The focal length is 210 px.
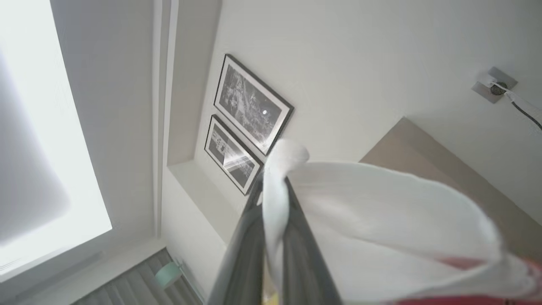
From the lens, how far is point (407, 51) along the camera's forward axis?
58.9cm

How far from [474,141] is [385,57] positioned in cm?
35.4

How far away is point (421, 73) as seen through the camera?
0.588 meters

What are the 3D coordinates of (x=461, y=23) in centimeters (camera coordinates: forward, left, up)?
(49.2, -48.3, 35.1)

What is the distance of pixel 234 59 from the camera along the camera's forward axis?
100.6cm

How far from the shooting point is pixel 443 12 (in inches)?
19.94

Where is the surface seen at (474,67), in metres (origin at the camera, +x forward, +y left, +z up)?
(0.513, -0.532, 0.244)

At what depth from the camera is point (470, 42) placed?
49.5cm

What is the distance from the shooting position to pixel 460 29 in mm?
498

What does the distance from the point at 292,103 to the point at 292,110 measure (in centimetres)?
2.7

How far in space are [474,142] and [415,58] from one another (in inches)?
11.69

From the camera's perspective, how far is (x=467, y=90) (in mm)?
538

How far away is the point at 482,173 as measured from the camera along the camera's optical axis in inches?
22.79

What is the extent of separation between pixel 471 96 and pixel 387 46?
268 mm

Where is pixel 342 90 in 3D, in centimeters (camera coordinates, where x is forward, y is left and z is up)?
(75.5, -26.3, 26.2)

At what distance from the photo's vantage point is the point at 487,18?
45.7 centimetres
